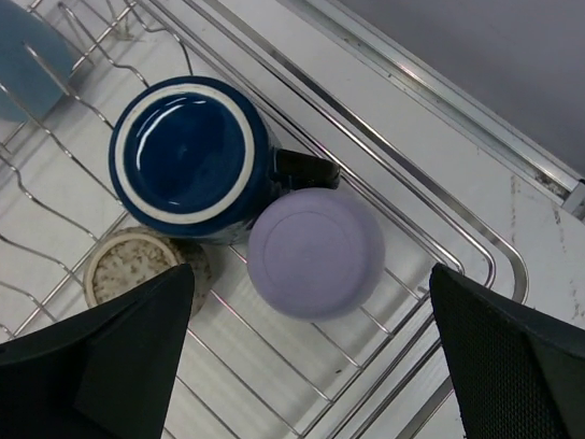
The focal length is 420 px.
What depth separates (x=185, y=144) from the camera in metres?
0.211

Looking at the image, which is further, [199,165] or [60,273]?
[60,273]

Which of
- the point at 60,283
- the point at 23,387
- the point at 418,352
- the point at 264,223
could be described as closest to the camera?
the point at 23,387

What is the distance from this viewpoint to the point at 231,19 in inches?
13.20

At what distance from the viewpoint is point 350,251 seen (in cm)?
17.5

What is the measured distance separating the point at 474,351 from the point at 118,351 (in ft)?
0.285

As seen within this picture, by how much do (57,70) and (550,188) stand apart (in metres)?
0.367

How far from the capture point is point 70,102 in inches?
13.53

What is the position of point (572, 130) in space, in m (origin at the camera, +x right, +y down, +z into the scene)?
(0.196, -0.062, 0.284)

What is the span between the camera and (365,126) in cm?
31.3

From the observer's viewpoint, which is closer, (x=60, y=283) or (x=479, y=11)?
(x=479, y=11)

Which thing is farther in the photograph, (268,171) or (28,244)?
(28,244)

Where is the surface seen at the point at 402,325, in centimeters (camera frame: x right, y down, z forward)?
(7.8, 7.5, 29.6)

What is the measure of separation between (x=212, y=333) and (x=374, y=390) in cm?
12.3

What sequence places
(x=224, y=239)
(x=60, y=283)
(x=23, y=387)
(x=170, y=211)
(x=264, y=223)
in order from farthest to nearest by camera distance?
(x=60, y=283), (x=224, y=239), (x=170, y=211), (x=264, y=223), (x=23, y=387)

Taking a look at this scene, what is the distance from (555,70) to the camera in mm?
250

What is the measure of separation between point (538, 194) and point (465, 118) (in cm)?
7.6

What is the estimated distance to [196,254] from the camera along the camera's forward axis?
0.894 ft

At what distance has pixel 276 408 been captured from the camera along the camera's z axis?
0.302 meters

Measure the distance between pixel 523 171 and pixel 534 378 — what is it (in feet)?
0.877

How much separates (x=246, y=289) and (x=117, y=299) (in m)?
0.203

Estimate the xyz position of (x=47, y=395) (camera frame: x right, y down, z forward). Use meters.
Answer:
(-0.040, 0.029, 0.071)

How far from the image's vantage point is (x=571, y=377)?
6.7 cm
